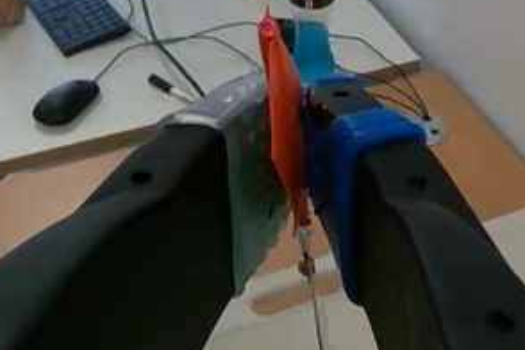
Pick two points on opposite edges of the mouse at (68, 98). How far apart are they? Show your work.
Actual size ≈ 9.1 cm
Opposite edges: (43, 124), (87, 80)
Size in the image = sqrt((87 - 43)^2 + (124 - 80)^2) = 62 px
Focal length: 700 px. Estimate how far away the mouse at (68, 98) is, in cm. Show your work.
Distance from the camera = focal length * actual size / size in the image = 700 * 9.1 / 62 = 102.7 cm
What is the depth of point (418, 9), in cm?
115.5
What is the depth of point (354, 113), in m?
0.109
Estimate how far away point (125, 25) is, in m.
1.157
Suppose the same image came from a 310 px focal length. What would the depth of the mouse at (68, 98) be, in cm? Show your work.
Distance from the camera = focal length * actual size / size in the image = 310 * 9.1 / 62 = 45.5 cm
